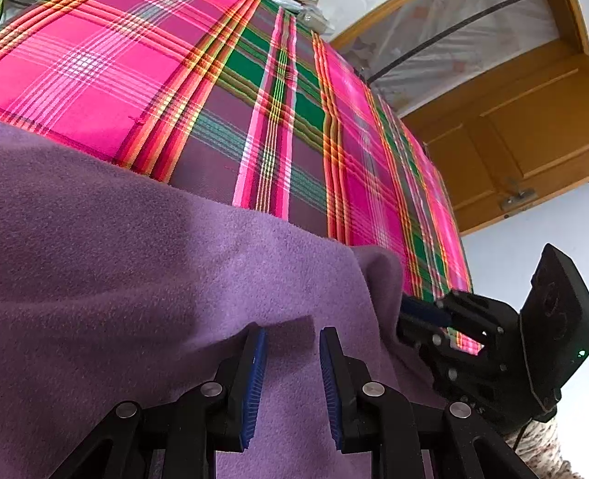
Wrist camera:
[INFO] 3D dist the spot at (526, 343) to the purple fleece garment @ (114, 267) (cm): 24.5
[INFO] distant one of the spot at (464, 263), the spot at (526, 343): spot at (464, 263)
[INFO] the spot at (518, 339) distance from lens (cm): 15.7
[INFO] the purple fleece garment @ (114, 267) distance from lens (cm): 7.6
